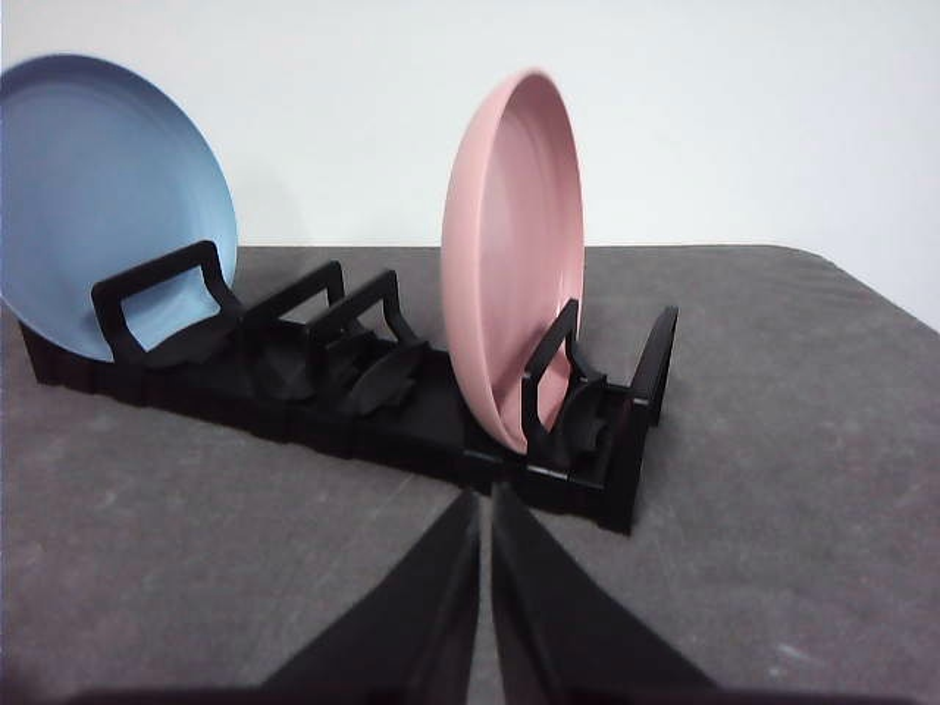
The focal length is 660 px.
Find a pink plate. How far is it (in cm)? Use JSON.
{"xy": [514, 228], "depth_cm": 39.1}
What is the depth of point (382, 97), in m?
0.662
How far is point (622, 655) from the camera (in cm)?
7.2
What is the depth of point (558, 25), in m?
0.644
